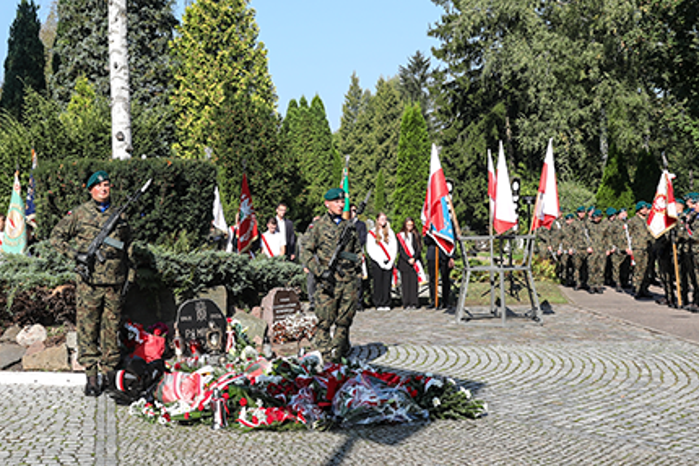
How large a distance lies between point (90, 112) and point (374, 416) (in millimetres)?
16153

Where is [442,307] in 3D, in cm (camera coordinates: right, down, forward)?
(173, 140, 1891)

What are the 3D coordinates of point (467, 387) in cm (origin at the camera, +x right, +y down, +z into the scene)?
(118, 157, 1031)

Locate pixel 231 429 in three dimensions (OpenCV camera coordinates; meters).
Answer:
(-0.99, 1.65, 8.29)

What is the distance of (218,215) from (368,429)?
756cm

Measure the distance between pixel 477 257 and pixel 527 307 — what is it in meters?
3.41

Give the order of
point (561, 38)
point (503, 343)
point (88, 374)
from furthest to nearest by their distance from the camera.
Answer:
1. point (561, 38)
2. point (503, 343)
3. point (88, 374)

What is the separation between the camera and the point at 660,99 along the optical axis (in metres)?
41.3

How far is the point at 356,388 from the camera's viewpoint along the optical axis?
8650 mm

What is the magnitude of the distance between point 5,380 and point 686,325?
10563 mm

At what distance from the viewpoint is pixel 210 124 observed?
41.6 metres

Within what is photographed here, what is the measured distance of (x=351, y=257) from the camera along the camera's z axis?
10247 millimetres

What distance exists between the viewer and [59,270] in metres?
11.5

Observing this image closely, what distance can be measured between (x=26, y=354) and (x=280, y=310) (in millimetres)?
3023

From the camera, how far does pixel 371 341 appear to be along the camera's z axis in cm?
1378

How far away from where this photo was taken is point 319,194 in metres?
50.7

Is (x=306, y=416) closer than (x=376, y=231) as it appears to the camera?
Yes

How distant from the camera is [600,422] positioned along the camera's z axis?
871 centimetres

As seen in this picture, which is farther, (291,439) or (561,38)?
(561,38)

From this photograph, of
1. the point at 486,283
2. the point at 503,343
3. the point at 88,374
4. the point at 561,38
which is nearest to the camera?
the point at 88,374

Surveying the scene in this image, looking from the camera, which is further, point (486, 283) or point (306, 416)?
point (486, 283)

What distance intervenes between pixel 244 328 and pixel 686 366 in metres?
5.10

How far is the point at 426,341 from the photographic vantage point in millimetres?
13832
